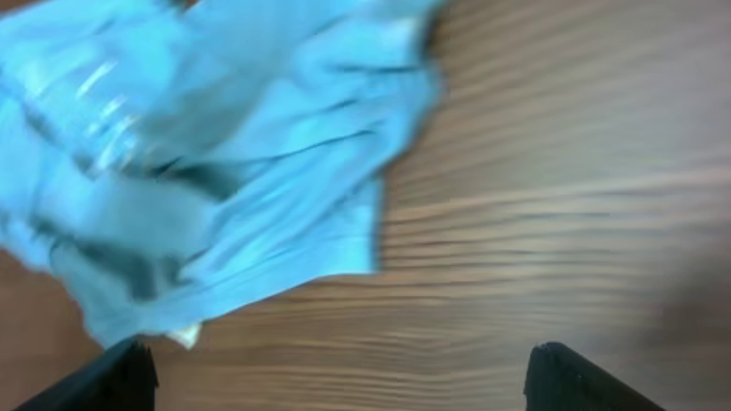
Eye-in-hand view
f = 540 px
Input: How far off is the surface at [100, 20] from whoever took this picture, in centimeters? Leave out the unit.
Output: 42.9
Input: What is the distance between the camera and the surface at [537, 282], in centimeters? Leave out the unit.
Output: 27.6
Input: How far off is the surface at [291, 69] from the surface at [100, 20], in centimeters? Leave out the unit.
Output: 20.8
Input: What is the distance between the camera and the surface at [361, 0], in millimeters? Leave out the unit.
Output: 320
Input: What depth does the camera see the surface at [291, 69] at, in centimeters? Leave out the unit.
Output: 33.7
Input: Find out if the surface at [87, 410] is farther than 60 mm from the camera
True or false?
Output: True.
